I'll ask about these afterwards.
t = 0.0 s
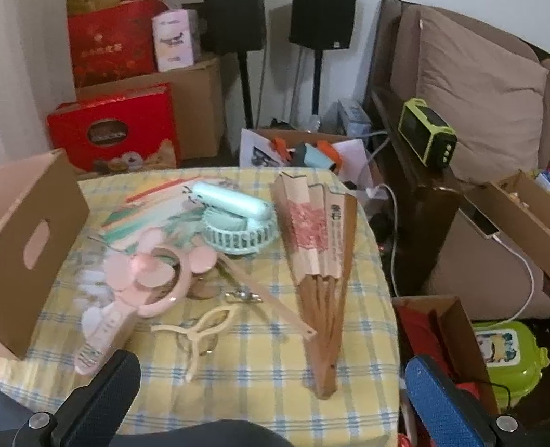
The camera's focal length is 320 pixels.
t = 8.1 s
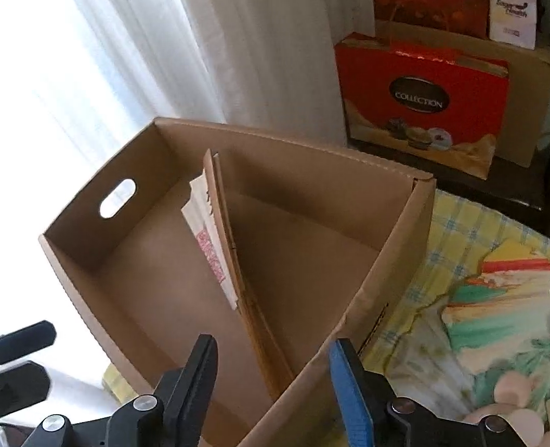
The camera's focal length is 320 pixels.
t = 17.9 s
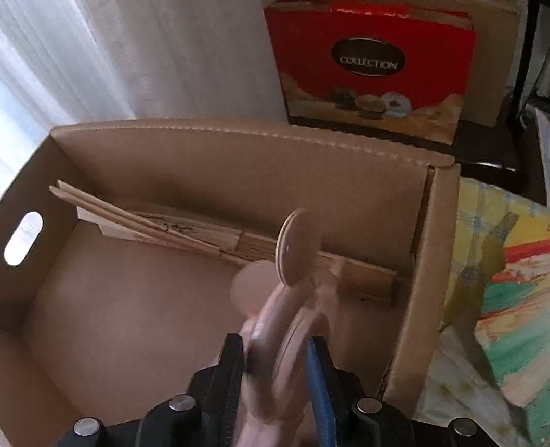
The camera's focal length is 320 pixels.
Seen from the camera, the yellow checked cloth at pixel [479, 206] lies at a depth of 0.237 metres.
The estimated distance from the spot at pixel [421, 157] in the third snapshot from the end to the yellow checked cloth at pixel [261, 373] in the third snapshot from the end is 0.514 metres.
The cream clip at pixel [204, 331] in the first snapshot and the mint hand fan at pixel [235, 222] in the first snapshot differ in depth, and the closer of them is the cream clip.
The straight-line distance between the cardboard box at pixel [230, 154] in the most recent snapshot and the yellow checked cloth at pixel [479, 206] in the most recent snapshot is 0.210 metres.
